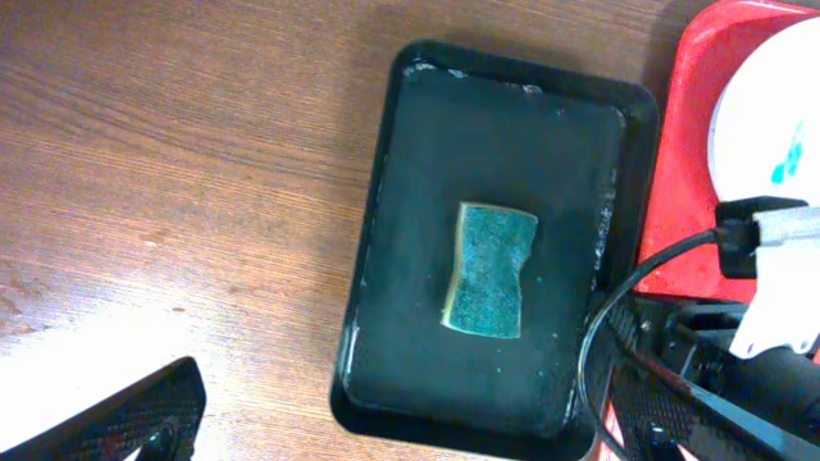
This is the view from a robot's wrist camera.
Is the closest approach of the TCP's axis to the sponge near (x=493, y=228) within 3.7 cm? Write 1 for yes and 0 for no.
0
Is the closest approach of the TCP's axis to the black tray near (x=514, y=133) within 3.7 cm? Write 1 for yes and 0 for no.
0
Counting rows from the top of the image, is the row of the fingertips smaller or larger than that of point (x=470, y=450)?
Smaller.
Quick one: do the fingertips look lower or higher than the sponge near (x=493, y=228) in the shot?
Lower.
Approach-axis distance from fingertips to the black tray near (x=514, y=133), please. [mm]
Around 247 mm.
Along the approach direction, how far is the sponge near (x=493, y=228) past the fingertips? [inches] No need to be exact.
Around 8 in.
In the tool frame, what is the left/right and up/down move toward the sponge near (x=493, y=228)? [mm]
59 mm right / 55 mm down.
